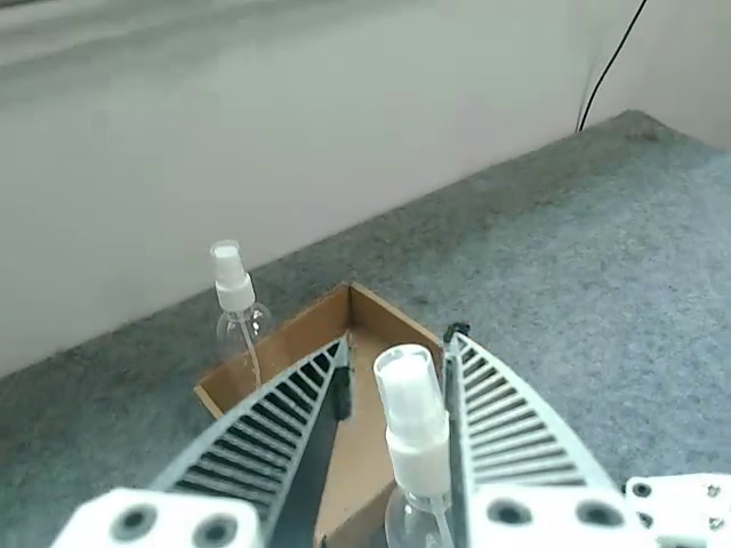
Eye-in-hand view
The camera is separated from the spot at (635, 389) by 38.0 cm.
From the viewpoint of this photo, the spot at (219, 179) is 46.8 cm away.
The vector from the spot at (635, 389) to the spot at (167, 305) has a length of 41.1 cm.
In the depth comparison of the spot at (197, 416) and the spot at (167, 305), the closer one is the spot at (197, 416).
